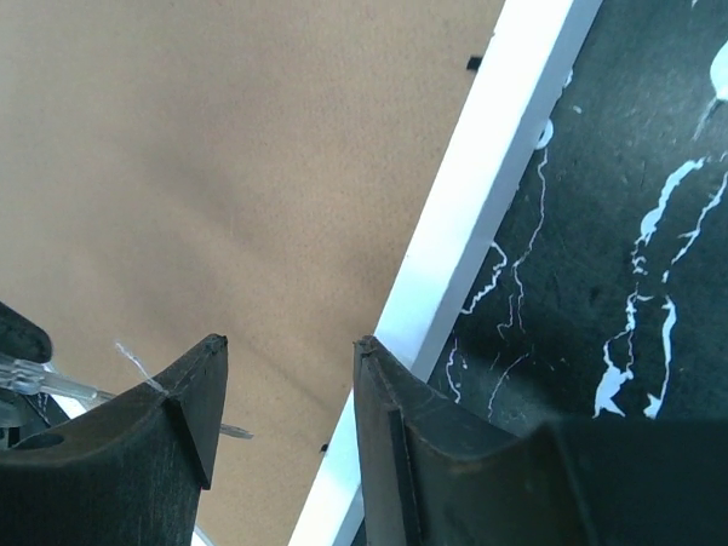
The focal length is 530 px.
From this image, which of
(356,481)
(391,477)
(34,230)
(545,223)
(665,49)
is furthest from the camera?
(34,230)

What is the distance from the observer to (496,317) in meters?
0.192

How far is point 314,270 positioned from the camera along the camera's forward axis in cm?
20.8

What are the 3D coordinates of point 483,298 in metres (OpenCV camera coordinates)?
(0.042, 0.009, 0.193)

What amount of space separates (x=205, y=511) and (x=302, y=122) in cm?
20.3

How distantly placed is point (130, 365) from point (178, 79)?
0.159 metres

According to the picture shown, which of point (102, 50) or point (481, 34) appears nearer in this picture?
point (481, 34)

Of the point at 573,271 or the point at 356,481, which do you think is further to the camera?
the point at 356,481

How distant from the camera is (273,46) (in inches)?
8.15

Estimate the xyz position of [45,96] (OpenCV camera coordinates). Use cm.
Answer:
(-19.5, -10.9, 30.5)

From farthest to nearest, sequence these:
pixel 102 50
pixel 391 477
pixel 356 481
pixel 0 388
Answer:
pixel 102 50
pixel 356 481
pixel 0 388
pixel 391 477

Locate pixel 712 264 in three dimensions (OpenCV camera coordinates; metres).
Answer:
(0.098, -0.002, 0.157)

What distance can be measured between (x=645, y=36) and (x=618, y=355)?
9.5 cm

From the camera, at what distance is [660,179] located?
0.161 metres

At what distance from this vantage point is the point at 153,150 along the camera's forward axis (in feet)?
0.838

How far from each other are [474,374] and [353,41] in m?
0.128

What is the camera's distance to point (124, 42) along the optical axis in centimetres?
25.8

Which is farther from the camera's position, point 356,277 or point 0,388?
point 356,277

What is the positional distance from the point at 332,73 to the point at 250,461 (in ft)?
0.571

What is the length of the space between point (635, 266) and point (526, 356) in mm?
45

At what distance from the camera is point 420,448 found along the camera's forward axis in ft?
0.225

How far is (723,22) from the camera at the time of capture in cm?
15.0

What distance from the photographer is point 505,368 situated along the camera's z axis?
192 millimetres
